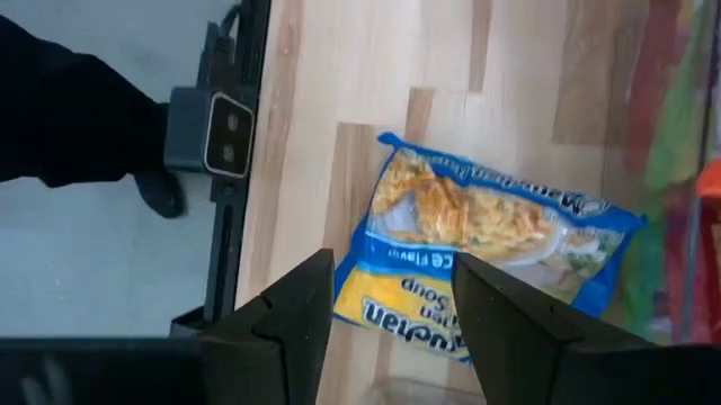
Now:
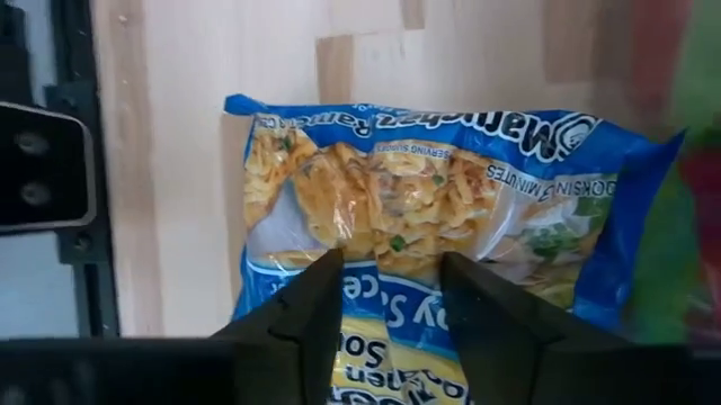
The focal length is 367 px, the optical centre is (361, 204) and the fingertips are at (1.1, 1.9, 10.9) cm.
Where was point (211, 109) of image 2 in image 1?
[332, 119]
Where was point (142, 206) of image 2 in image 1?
[273, 173]
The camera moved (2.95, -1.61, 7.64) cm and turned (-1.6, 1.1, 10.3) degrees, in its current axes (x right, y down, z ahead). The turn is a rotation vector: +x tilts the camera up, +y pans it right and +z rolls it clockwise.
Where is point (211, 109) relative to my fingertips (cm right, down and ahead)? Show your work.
Match in image 1: (332, 119)
Lens distortion: small
Without the rotation = (332, 119) rotated by (1.6, -1.1, -10.3) degrees = (309, 115)
Parallax in x = 309 - 211 = 98 px
Pixels from centre = 309 - 361 = -52 px
Depth = (focal length * move right - pixels from centre * move ahead) / parallax = (367 * 2.95 - (-52) * 7.64) / 98 = (1082.65 - (-397.28)) / 98 = 1479.93 / 98 = 15.1 cm
Right of the camera = (x - centre x) * depth / focal length = (211 - 361) * 15.1 / 367 = -6.2 cm
Down from the camera = (y - centre y) * depth / focal length = (109 - 204) * 15.1 / 367 = -3.9 cm
From the fingertips = (right, down, depth) - fingertips = (-6.2, -3.9, 15.1) - (1.1, 1.9, 10.9) = (-7.3, -5.8, 4.2) cm
Would the fingertips close on that exact spot? no
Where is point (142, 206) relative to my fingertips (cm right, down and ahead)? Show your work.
Match in image 1: (273, 173)
Lens distortion: small
Without the rotation = (273, 173) rotated by (1.6, -1.1, -10.3) degrees = (260, 180)
Parallax in x = 260 - 142 = 118 px
Pixels from centre = 260 - 361 = -101 px
Depth = (focal length * move right - pixels from centre * move ahead) / parallax = (367 * 2.95 - (-101) * 7.64) / 118 = (1082.65 - (-771.64)) / 118 = 1854.29 / 118 = 15.7 cm
Right of the camera = (x - centre x) * depth / focal length = (142 - 361) * 15.7 / 367 = -9.4 cm
Down from the camera = (y - centre y) * depth / focal length = (206 - 204) * 15.7 / 367 = 0.1 cm
From the fingertips = (right, down, depth) - fingertips = (-9.4, 0.1, 15.7) - (1.1, 1.9, 10.9) = (-10.5, -1.8, 4.8) cm
Would the fingertips close on that exact spot? no
